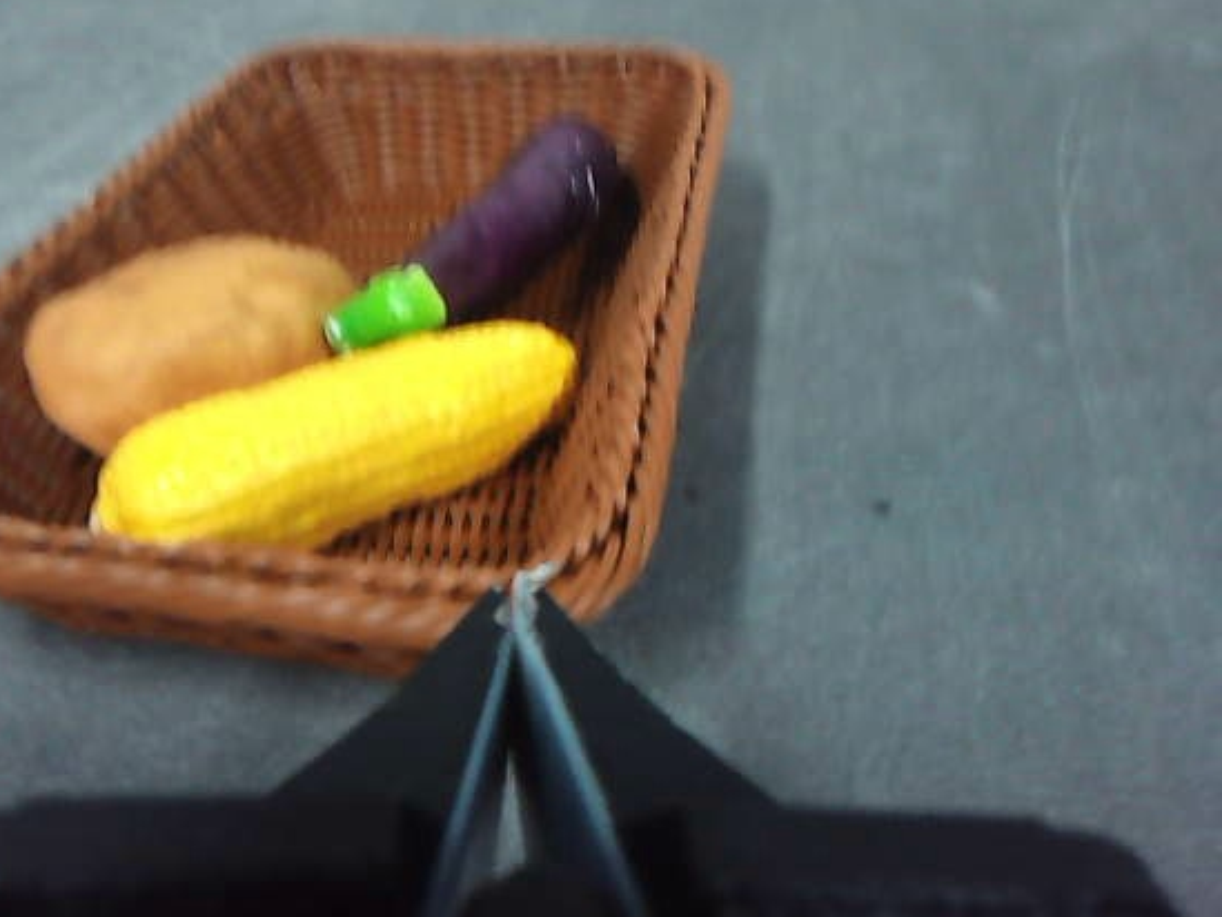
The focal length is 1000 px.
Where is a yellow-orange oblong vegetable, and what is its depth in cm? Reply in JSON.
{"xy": [299, 457], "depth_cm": 23.8}
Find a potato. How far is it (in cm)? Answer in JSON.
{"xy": [205, 317], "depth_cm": 25.5}
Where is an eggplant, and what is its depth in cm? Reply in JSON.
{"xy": [562, 183], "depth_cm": 33.2}
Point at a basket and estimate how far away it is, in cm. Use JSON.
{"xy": [343, 150], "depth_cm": 41.4}
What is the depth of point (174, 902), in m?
0.052
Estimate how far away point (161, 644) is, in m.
0.255
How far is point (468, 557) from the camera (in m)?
0.260
